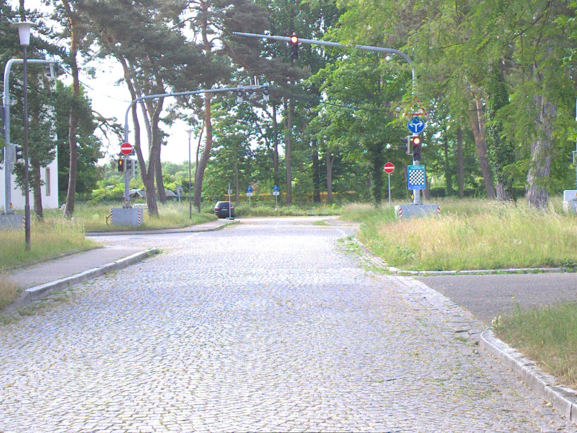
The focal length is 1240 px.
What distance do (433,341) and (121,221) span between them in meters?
47.8

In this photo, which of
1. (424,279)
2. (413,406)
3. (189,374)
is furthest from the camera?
(424,279)

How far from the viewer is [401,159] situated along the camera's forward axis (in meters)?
73.1

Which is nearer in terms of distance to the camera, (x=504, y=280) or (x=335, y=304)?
(x=335, y=304)

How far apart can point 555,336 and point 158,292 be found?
9768 mm

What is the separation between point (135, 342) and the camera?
42.7 feet

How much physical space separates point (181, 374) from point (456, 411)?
2748 millimetres

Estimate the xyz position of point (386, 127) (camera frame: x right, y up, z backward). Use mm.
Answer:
(5646, 5072, -71247)

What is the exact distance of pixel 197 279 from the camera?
74.0 feet

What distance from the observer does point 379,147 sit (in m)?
73.7

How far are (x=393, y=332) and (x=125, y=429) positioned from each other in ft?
20.2

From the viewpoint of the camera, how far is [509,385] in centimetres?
1049

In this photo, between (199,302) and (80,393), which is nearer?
(80,393)

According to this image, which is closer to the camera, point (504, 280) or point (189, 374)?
point (189, 374)

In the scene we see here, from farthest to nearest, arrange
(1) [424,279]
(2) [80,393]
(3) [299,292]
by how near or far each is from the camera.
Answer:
1. (1) [424,279]
2. (3) [299,292]
3. (2) [80,393]

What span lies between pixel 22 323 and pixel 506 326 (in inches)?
249

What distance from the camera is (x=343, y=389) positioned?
9.79 m

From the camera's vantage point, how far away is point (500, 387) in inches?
403

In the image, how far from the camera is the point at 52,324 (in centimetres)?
1547

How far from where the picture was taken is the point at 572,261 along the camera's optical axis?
78.7 ft

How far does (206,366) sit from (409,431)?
3.31 meters

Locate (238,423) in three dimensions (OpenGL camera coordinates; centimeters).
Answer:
(-34, -138, -830)

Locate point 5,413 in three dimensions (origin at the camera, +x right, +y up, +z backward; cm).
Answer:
(-204, -141, -893)
